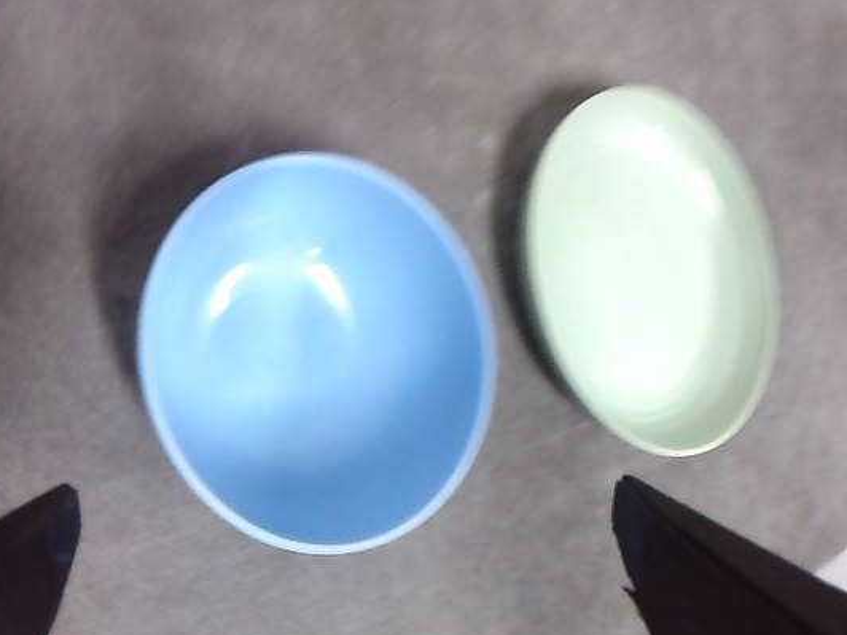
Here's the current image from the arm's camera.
Operator: Measured only along the gripper's pointing direction, how far away from the fingertips is the green plate at (650, 261)?
Robot: About 29.4 cm.
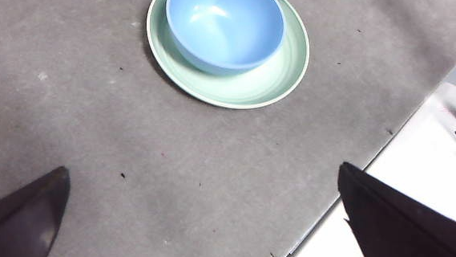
Operator: Measured only along the gripper's pointing direction, how far away from the fingertips is the green plate at (256, 88)?
Robot: About 30.2 cm.
